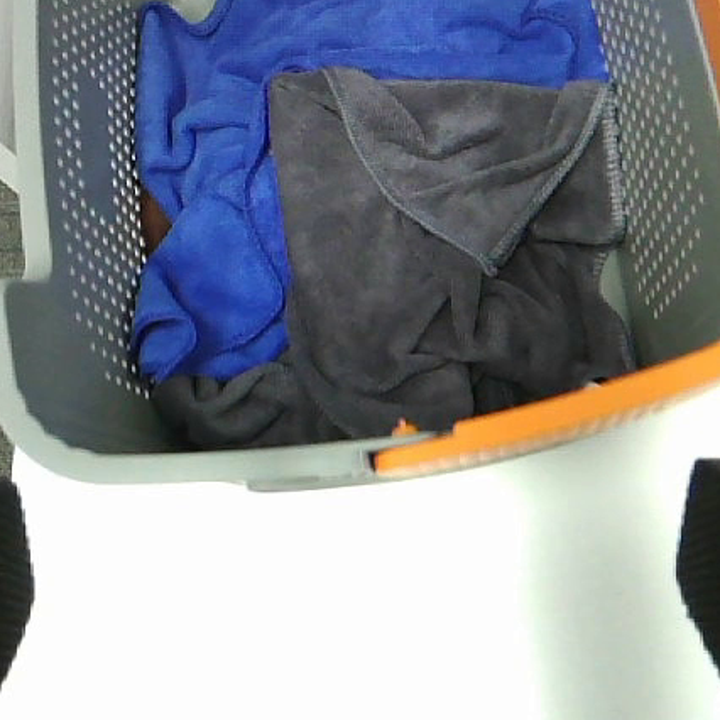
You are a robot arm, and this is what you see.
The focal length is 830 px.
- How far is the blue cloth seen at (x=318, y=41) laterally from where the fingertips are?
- 11 mm left.
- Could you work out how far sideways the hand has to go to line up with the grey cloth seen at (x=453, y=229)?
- 56 mm right.
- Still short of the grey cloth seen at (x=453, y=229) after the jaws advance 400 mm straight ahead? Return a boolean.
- False
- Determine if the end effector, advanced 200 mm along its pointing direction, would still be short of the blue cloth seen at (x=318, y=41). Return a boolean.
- True
